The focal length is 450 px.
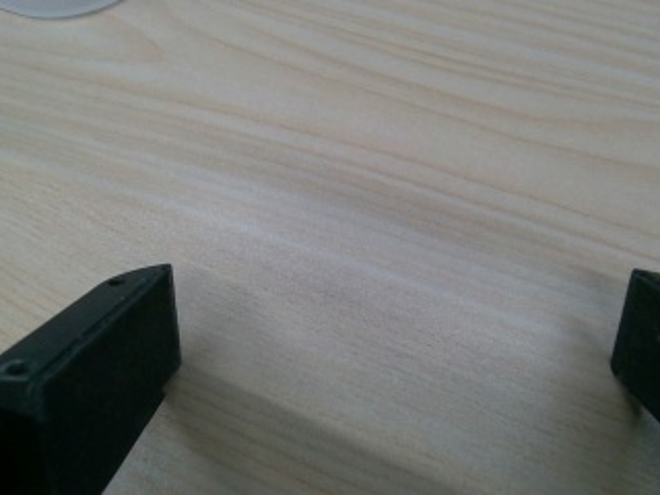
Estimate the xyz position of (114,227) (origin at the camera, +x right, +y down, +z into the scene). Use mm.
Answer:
(-54, -5, 114)

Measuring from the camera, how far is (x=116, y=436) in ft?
0.219

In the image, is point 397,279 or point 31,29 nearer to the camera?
point 397,279

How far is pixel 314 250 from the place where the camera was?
0.359 feet

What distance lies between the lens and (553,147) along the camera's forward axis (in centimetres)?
12.2

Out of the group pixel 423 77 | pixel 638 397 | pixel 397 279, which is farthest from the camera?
pixel 423 77

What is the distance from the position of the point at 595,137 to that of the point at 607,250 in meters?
0.037

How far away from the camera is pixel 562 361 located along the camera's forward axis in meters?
0.095

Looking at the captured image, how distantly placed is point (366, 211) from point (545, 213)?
0.151 ft

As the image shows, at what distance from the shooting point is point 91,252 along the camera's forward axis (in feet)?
0.364

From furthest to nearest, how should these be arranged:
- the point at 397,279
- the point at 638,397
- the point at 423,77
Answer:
the point at 423,77
the point at 397,279
the point at 638,397

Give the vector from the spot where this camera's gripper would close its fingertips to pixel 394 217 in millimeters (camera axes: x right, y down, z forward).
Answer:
(3, -14, 1)

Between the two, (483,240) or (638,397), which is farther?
(483,240)

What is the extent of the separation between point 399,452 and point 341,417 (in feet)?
0.044

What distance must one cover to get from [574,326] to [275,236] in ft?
0.239

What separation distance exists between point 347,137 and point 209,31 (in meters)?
0.063

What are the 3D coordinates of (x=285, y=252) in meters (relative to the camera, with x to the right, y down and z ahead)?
(-0.011, 0.001, 0.109)

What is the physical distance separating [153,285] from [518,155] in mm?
98

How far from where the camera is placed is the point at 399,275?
106mm

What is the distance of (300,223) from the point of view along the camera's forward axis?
0.113 meters

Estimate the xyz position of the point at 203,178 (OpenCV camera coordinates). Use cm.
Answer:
(-3.3, -1.8, 12.0)

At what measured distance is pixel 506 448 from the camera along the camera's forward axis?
0.088m

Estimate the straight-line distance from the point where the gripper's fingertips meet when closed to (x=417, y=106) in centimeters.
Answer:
5.2

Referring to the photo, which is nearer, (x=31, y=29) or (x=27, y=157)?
(x=27, y=157)

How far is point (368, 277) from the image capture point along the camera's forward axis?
106 millimetres

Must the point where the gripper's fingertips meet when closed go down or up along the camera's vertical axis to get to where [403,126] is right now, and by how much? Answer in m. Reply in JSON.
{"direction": "up", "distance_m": 0.041}

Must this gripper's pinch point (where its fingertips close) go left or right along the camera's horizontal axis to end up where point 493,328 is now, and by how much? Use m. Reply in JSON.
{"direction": "right", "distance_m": 0.023}
